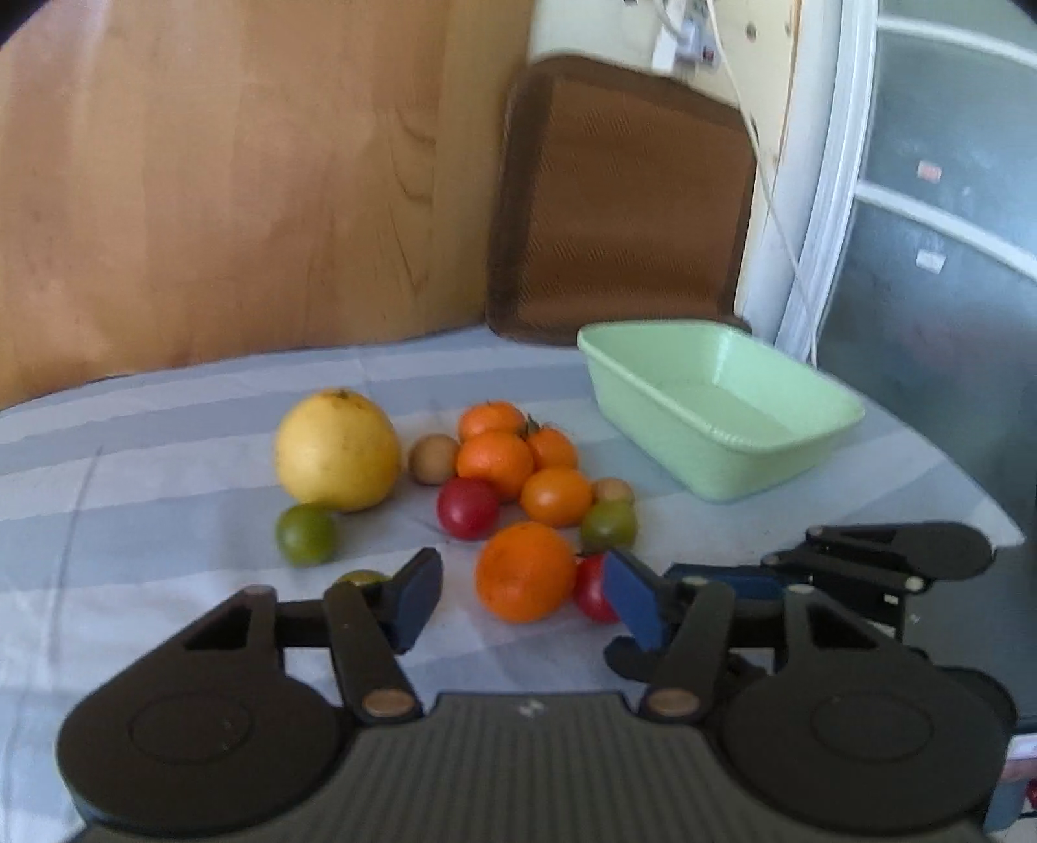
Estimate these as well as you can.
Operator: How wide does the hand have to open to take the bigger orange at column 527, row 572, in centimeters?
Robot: 4.0 cm
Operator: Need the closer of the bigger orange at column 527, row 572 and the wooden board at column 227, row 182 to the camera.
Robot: the bigger orange
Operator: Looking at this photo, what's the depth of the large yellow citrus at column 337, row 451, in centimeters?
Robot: 20.4 cm
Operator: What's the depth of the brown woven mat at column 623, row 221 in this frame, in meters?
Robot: 0.484 m
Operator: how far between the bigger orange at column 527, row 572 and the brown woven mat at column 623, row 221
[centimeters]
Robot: 43.9 cm
